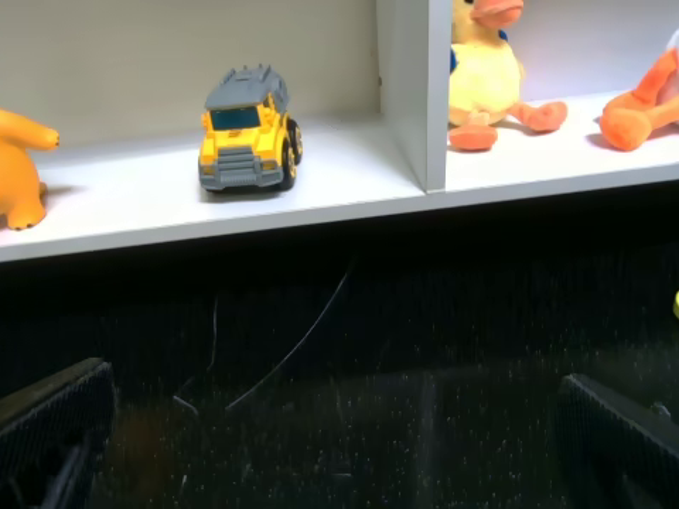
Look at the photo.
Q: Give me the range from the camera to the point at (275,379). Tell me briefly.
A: 30.0 cm or so.
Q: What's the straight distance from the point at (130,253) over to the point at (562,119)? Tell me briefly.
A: I get 40.0 cm.
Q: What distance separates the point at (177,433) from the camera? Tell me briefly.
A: Roughly 26.9 cm.
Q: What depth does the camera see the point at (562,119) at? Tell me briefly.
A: Estimated at 34.4 cm.
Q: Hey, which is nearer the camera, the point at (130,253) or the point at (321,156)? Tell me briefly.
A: The point at (321,156) is the nearer one.
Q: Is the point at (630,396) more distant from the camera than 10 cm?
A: Yes
